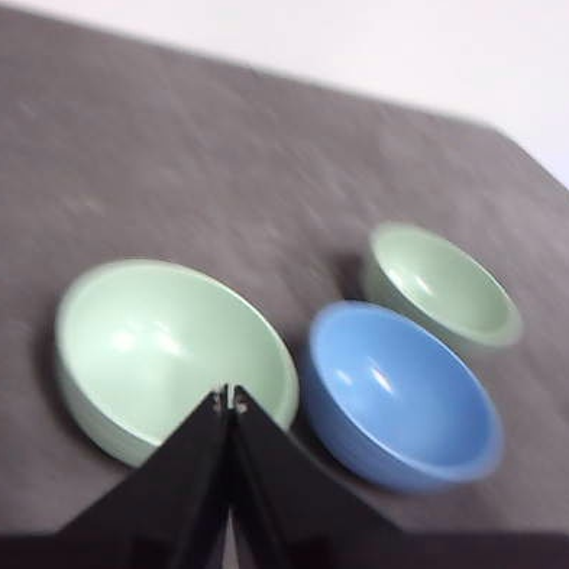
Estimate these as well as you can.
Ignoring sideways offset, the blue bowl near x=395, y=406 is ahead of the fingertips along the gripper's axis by 0.298 meters.
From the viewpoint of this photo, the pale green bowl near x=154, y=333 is 0.417 meters away.
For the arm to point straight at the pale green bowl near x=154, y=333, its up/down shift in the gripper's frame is 0.109 meters down.
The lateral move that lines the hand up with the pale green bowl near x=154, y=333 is 0.047 meters left.
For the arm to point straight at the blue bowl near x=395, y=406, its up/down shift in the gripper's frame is 0.183 meters down.
